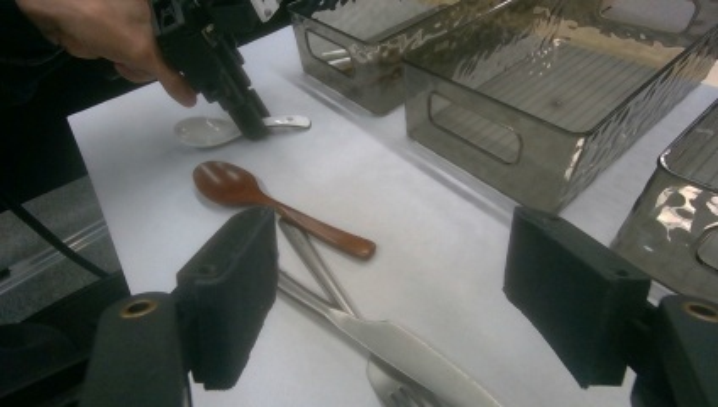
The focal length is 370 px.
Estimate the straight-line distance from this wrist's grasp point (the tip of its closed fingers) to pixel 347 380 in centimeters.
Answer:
13.4

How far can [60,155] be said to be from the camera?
1.203 metres

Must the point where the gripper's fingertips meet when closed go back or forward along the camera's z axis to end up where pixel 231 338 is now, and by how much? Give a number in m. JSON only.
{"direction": "back", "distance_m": 0.042}

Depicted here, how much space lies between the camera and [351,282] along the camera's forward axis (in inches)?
9.84

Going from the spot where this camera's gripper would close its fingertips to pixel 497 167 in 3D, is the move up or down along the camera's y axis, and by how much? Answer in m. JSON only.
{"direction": "up", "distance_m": 0.034}

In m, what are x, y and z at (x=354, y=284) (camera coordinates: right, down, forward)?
(-0.003, 0.054, 0.248)

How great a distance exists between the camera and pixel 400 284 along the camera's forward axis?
0.244 m

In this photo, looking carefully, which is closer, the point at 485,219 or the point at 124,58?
the point at 485,219

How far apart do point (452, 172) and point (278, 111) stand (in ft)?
0.674

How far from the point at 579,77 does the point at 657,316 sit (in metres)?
0.381

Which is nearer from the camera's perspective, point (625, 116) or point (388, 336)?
point (388, 336)

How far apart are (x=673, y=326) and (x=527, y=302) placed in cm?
3.6

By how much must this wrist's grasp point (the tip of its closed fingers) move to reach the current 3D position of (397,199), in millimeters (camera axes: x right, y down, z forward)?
(22, -10, 183)

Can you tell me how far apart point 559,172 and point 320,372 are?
0.624ft

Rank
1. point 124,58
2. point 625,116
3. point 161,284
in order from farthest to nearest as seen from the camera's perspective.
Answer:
point 124,58
point 161,284
point 625,116

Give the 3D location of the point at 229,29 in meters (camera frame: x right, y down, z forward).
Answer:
(-0.101, -0.136, 0.286)

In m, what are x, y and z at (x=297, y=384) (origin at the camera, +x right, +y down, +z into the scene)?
(-0.035, 0.103, 0.209)

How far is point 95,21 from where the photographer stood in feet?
0.926

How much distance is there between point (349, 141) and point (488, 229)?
0.155m

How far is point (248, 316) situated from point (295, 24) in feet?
1.296

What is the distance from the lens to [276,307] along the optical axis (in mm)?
243

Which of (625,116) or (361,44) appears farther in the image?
(361,44)

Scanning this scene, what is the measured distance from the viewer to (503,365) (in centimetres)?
20.2

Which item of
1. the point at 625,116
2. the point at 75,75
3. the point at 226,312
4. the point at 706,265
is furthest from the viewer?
the point at 75,75

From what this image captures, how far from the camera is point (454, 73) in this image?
0.345m

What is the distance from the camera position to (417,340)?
208 millimetres

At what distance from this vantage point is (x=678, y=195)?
183mm
